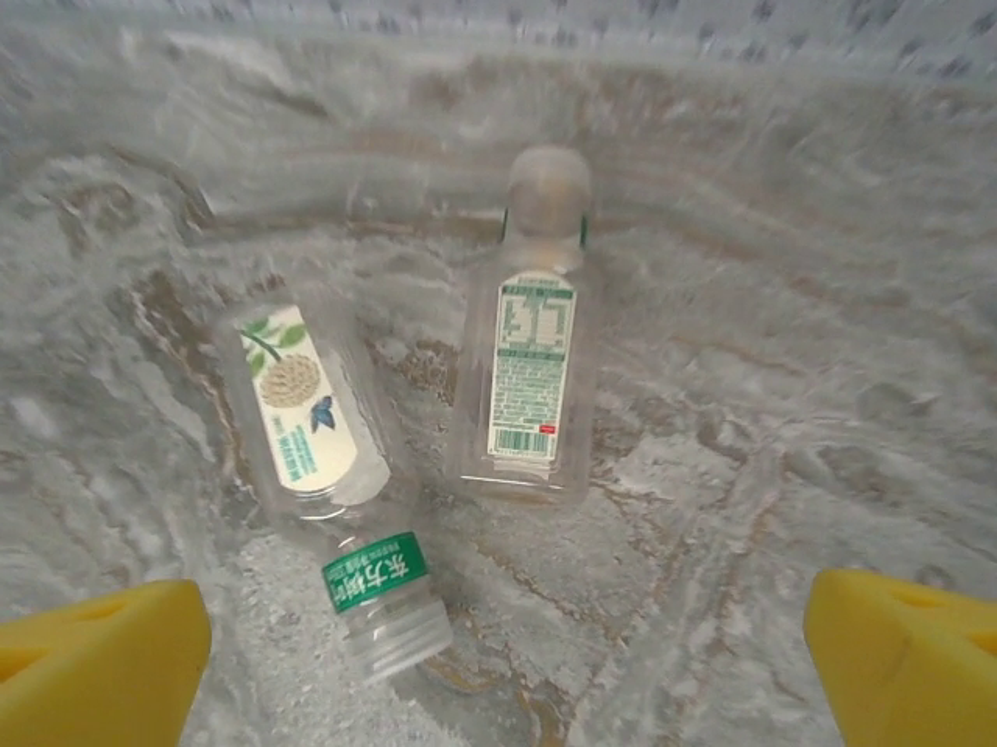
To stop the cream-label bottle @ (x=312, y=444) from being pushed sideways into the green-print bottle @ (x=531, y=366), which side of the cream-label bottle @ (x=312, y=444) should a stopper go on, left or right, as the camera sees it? right
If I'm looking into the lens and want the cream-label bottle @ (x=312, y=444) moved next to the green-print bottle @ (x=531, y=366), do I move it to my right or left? left
